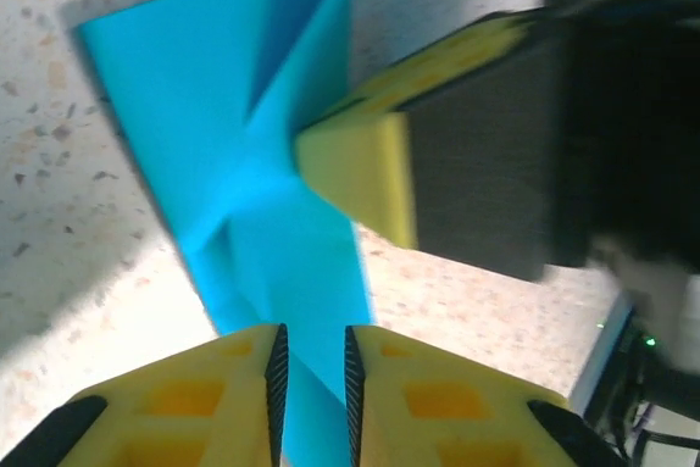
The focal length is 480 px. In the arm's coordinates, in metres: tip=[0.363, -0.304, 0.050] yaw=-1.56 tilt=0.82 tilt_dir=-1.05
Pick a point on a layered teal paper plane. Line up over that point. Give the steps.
Layered teal paper plane: at (216, 70)
Going straight down, the gripper lands at: (214, 296)
Gap right in the picture: about 0.001 m
Gap up in the picture: about 0.057 m
Picture right, in the arm's axes = (cos(yaw), sin(yaw)) = (cos(-1.56), sin(-1.56)) = (0.011, -1.000)
Picture up, in the arm's axes = (-sin(yaw), cos(yaw)) = (1.000, 0.011)
Move = gap right * picture right + gap up * picture up = 0.001 * (0.011, -1.000) + 0.057 * (1.000, 0.011) = (0.057, 0.000) m
Goal = tip + move = (0.363, -0.304) + (0.057, 0.000) = (0.420, -0.304) m
Distance to move = sqrt(0.057^2 + 0.000^2) = 0.057 m
Lined up before the move (within 0.02 m)? 0.057 >= 0.02, so no
